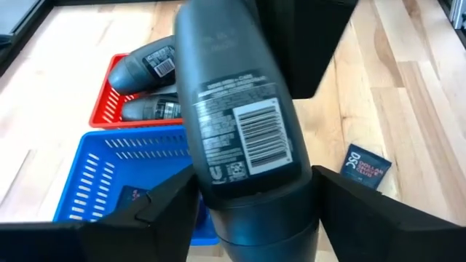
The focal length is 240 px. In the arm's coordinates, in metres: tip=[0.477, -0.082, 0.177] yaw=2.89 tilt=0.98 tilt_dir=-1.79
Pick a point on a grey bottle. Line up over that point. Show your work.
Grey bottle: pixel (237, 138)
Spot straight below the gripper: (256, 174)
Gap right in the image ≈ -0.007 m
Gap up in the image ≈ -0.005 m, ignoring height (the point only appears above the landing spot because of the viewpoint)
Image right, in the arm's axes = (cos(yaw), sin(yaw)) = (cos(2.89), sin(2.89)) = (-0.969, 0.249)
Image up, in the arm's axes = (-sin(yaw), cos(yaw)) = (-0.249, -0.969)
Move = gap right × image right + gap up × image up = -0.007 × (-0.969, 0.249) + (-0.005) × (-0.249, -0.969) = (0.008, 0.003) m
Goal = tip + move = (0.477, -0.082) + (0.008, 0.003) = (0.485, -0.079) m
Length of the move = √(0.008² + 0.003²) = 0.009 m
Lined up before moving (within 0.02 m)? 0.009 < 0.02, so yes
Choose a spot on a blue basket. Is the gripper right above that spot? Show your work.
Blue basket: pixel (102, 178)
Spot straight below the gripper: (256, 174)
Gap right in the image ≈ -0.159 m
Gap up in the image ≈ 0.058 m
Image right, in the arm's axes = (cos(yaw), sin(yaw)) = (cos(2.89), sin(2.89)) = (-0.969, 0.249)
Image up, in the arm's axes = (-sin(yaw), cos(yaw)) = (-0.249, -0.969)
Move = gap right × image right + gap up × image up = -0.159 × (-0.969, 0.249) + 0.058 × (-0.249, -0.969) = (0.140, -0.096) m
Goal = tip + move = (0.477, -0.082) + (0.140, -0.096) = (0.617, -0.178) m
Length of the move = √(0.140² + (-0.096)²) = 0.170 m
Lined up (within 0.02 m)? 0.170 ≥ 0.02, so no
